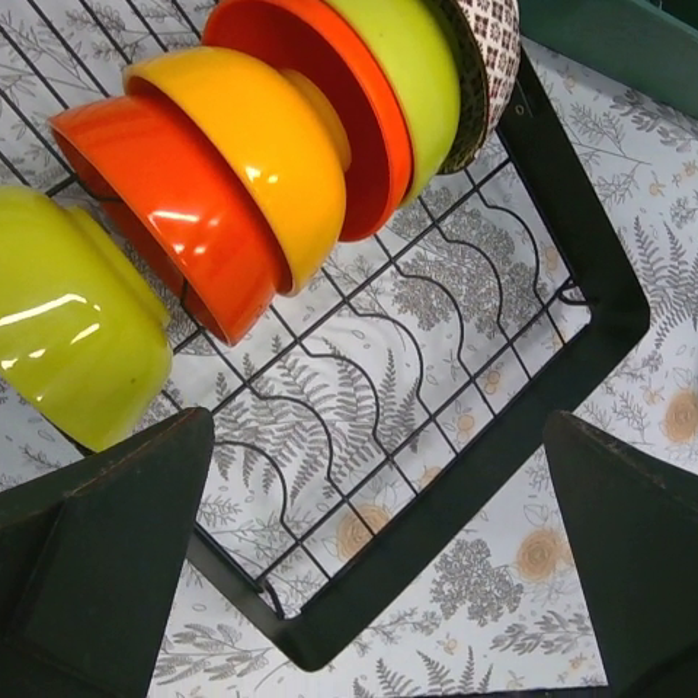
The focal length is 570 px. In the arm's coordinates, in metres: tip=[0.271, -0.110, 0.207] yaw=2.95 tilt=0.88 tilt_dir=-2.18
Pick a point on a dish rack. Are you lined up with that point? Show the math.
Dish rack: pixel (311, 621)
Going straight down, the gripper lands at: (231, 357)
Error right in the image ~ 0.034 m
Error up in the image ~ -0.145 m
Image right, in the arm's axes = (cos(yaw), sin(yaw)) = (cos(2.95), sin(2.95)) = (-0.982, 0.190)
Image up, in the arm's axes = (-sin(yaw), cos(yaw)) = (-0.190, -0.982)
Move = error right * image right + error up * image up = 0.034 * (-0.982, 0.190) + (-0.145) * (-0.190, -0.982) = (-0.006, 0.149) m
Target = tip + move = (0.271, -0.110) + (-0.006, 0.149) = (0.265, 0.039) m
Length of the move = sqrt((-0.006)**2 + 0.149**2) = 0.149 m
Lined up (within 0.02 m)? 0.149 >= 0.02, so no
